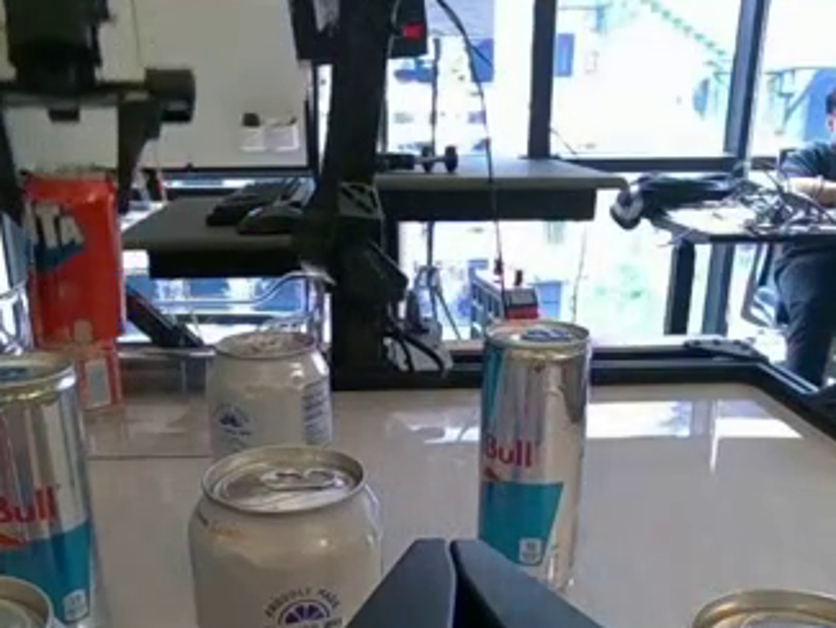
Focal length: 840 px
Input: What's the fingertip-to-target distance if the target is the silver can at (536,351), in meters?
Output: 0.292
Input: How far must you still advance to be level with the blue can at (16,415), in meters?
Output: 0.216
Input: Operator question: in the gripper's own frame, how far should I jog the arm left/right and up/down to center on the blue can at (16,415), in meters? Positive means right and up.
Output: [-0.154, -0.054]
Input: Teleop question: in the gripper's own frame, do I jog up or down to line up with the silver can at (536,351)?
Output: down
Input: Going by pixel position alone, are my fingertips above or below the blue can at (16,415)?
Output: below
